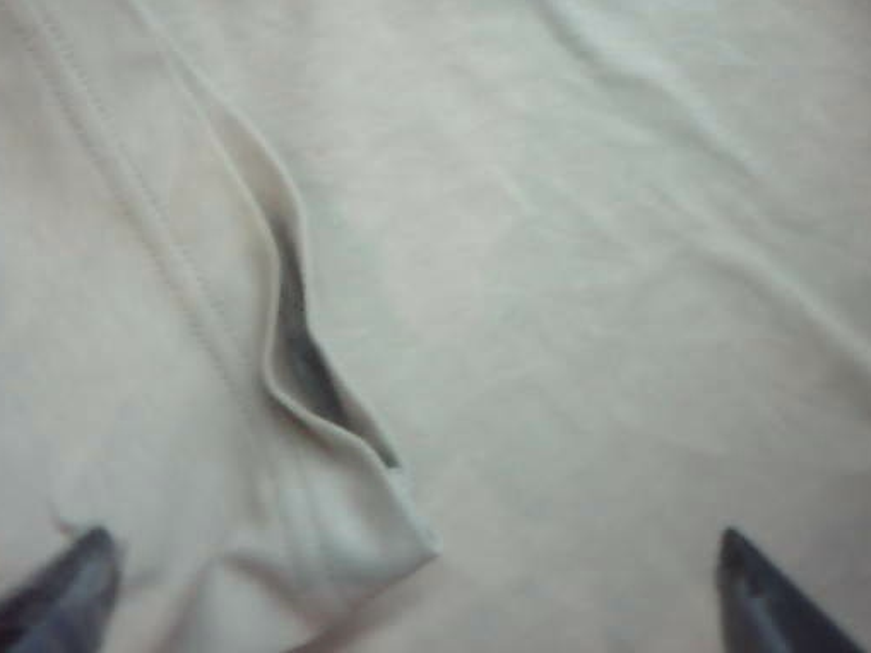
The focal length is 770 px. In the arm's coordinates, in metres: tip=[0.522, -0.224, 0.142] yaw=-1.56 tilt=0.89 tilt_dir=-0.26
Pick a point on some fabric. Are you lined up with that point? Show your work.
Fabric: pixel (632, 115)
Going straight down, the gripper lands at: (323, 538)
Gap right in the picture ~ 0.082 m
Gap up in the picture ~ 0.120 m
Picture right, in the arm's axes = (cos(yaw), sin(yaw)) = (cos(-1.56), sin(-1.56)) = (0.011, -1.000)
Picture up, in the arm's axes = (-sin(yaw), cos(yaw)) = (1.000, 0.011)
Move = gap right * picture right + gap up * picture up = 0.082 * (0.011, -1.000) + 0.120 * (1.000, 0.011) = (0.121, -0.081) m
Goal = tip + move = (0.522, -0.224) + (0.121, -0.081) = (0.643, -0.305) m
Distance to move = sqrt(0.121**2 + (-0.081)**2) = 0.146 m
Lined up (within 0.02 m)? 0.146 >= 0.02, so no
